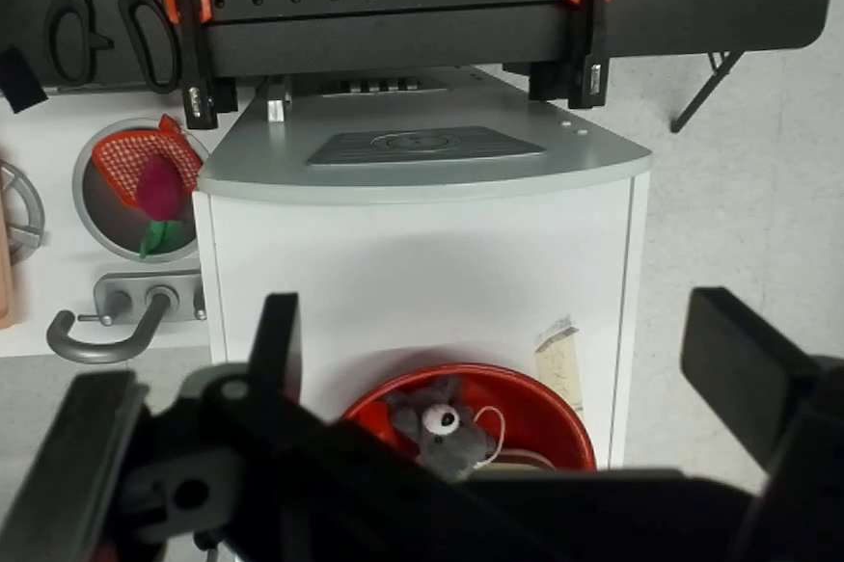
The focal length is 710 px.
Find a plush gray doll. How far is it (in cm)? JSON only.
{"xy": [431, 417], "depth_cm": 38.9}
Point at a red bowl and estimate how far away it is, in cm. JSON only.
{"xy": [547, 432], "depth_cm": 41.2}
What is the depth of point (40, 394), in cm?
134.9
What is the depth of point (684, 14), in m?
0.492
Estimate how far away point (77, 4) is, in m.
0.477
